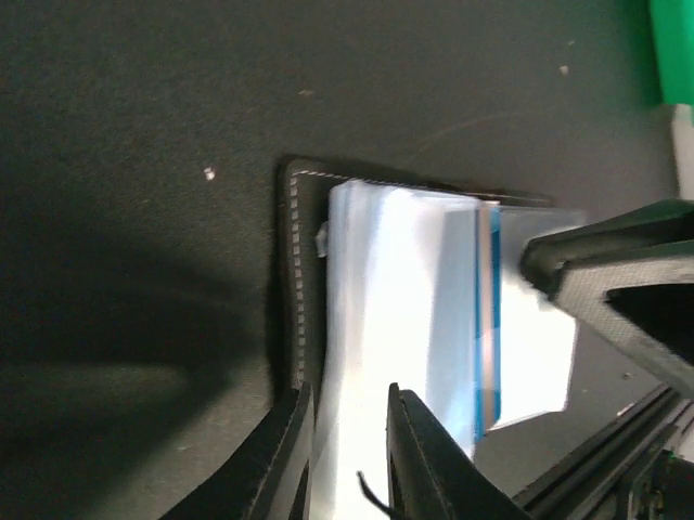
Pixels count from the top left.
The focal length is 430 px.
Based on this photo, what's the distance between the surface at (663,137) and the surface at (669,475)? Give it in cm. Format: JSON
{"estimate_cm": 30.4}
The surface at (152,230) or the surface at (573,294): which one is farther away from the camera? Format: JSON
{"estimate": "surface at (573,294)"}
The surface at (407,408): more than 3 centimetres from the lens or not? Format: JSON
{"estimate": true}
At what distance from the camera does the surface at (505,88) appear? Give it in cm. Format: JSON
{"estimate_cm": 18.2}
